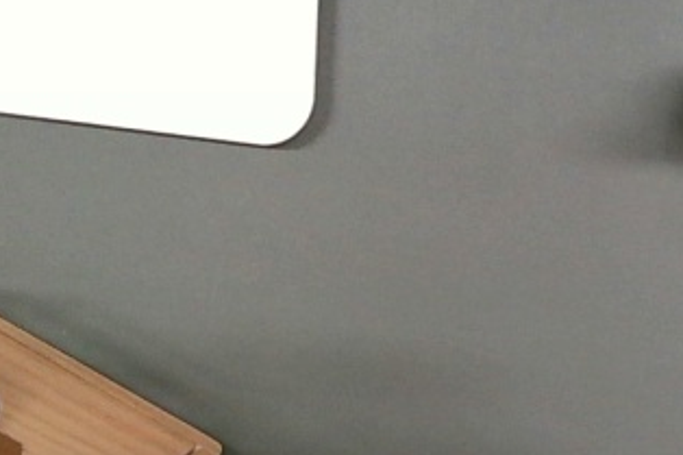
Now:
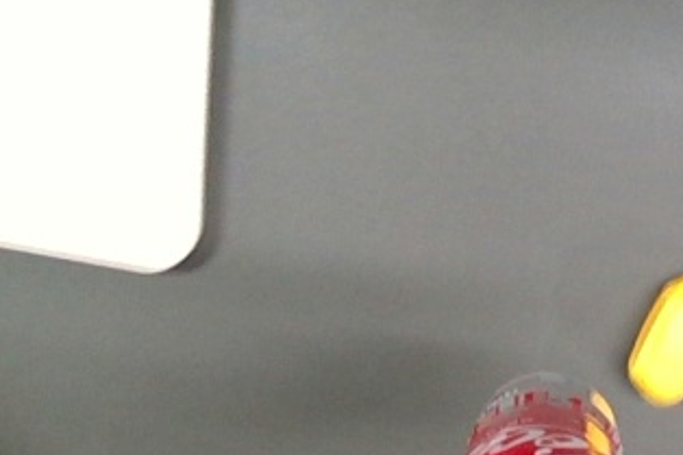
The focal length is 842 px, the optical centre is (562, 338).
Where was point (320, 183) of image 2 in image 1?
[432, 49]
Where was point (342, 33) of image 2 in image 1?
out of view
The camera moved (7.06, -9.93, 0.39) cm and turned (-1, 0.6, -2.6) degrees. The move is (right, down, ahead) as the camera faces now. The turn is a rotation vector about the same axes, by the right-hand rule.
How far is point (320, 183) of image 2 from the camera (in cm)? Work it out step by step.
Same point in image 1: (432, 49)
Lens distortion: small
With the camera's turn undone = (432, 49) rotated by (1, -0.6, 2.6) degrees = (436, 26)
Disparity in y = 26 − 183 = -157 px
Pixels from centre = 26 − 338 = -312 px
Depth = (focal length × move down − pixels from centre × move ahead) ÷ disparity = (842 × (-9.93) − (-312) × 0.39) ÷ (-157) = (-8361.06 − (-121.68)) ÷ (-157) = -8239.38 ÷ (-157) = 52.5 cm
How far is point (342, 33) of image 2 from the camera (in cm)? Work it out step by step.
Same point in image 1: out of view, so can't triangulate
Depth by eye ≈ 49.2 cm
